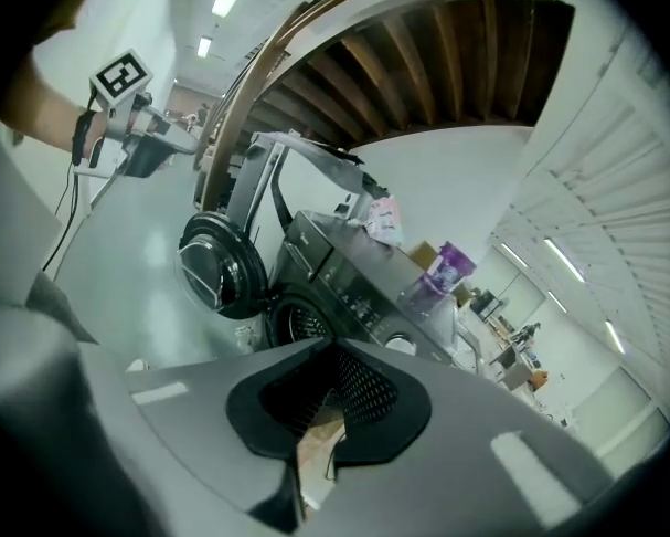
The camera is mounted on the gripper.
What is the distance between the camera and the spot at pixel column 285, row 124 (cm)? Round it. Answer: 139 centimeters
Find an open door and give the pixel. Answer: column 221, row 262
